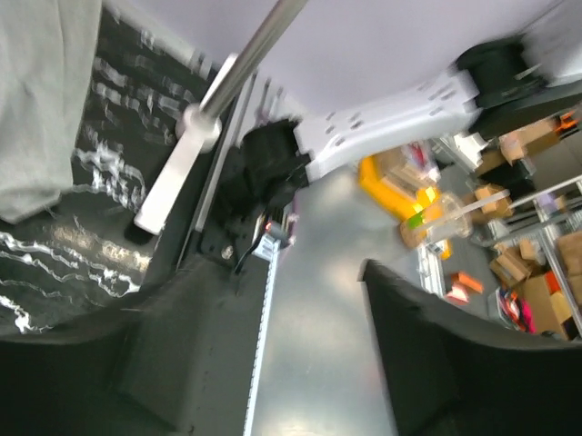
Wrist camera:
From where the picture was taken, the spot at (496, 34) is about 0.592 metres away.
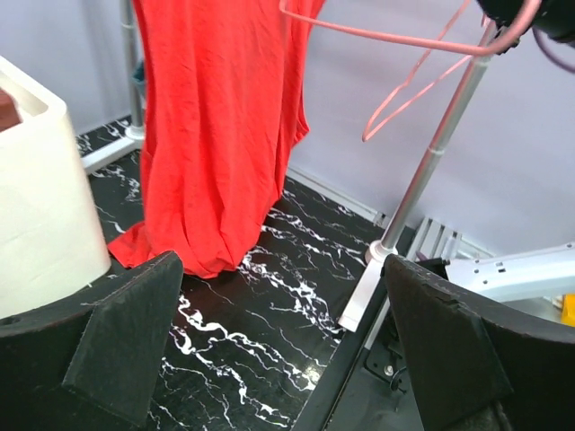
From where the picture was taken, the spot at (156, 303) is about 0.121 metres away.
